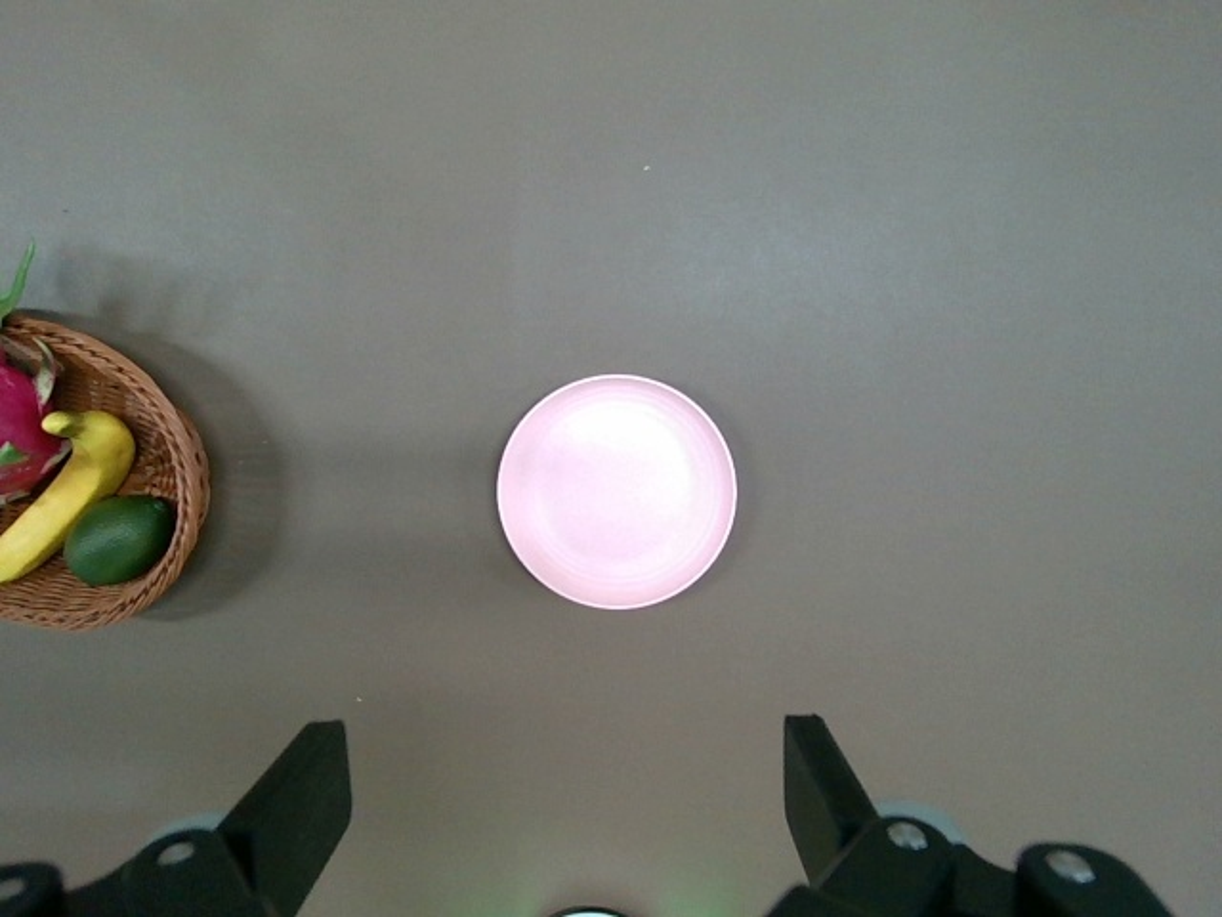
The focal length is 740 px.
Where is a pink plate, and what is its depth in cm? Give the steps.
Location: (617, 491)
Opposite edges: (499, 475), (733, 508)
Apparent span = √((733 − 499)² + (508 − 475)²) = 236 px
Real span ≈ 19.6 cm
Depth = focal length × real span / apparent span = 740 × 19.6 / 236 = 61.5 cm
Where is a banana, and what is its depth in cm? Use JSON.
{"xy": [104, 447], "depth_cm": 57.7}
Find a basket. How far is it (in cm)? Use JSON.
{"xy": [100, 381], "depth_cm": 60.2}
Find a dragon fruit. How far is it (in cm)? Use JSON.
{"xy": [31, 449], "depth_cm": 56.5}
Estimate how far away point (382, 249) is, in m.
0.608
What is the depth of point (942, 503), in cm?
62.6
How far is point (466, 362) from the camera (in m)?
0.621
